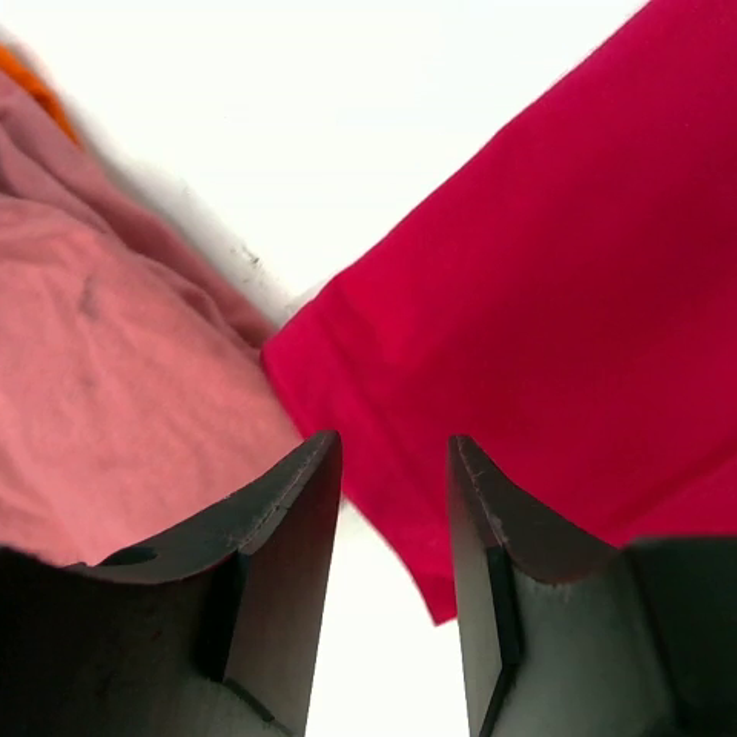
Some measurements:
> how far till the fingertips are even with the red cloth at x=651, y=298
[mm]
50
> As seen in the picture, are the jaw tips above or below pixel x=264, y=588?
above
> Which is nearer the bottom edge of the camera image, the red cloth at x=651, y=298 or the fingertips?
the fingertips
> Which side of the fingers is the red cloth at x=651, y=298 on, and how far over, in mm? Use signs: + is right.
76
